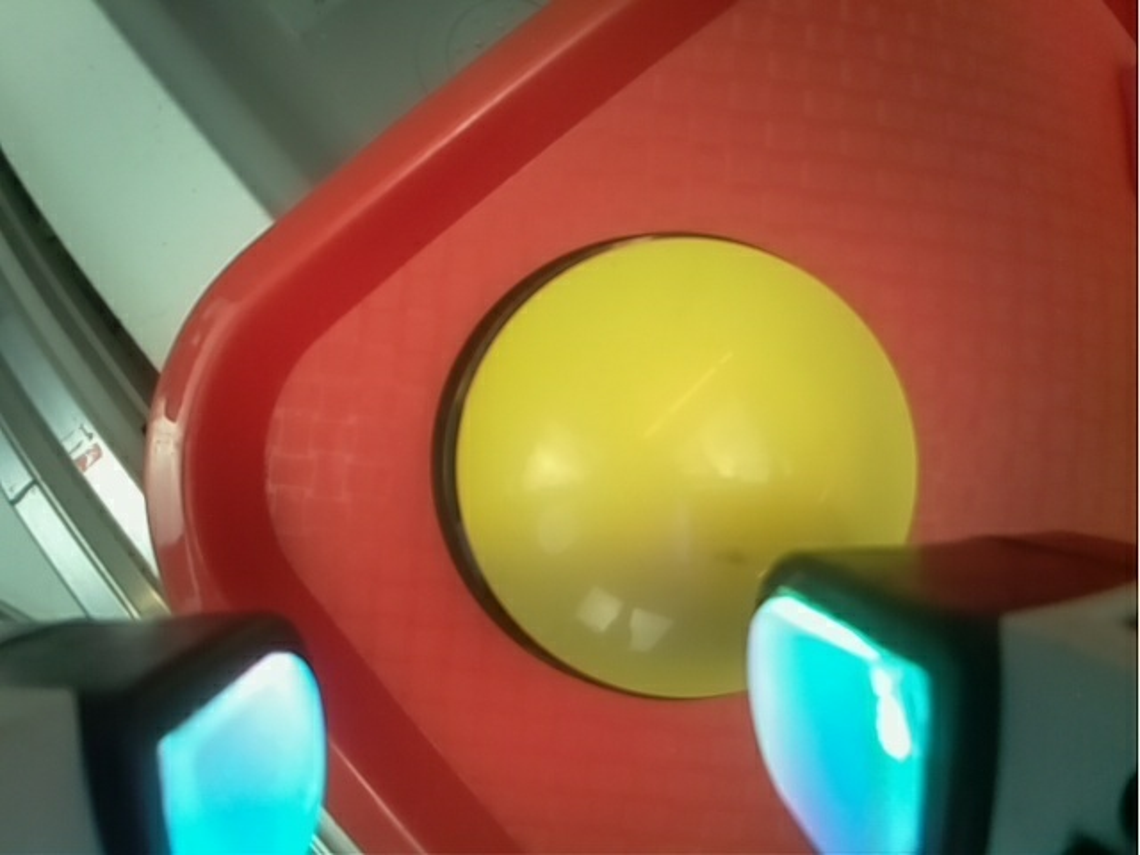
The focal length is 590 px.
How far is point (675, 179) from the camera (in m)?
0.120
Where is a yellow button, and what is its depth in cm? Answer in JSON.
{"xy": [683, 414], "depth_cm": 8.3}
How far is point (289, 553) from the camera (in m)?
0.118
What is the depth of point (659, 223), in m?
0.120
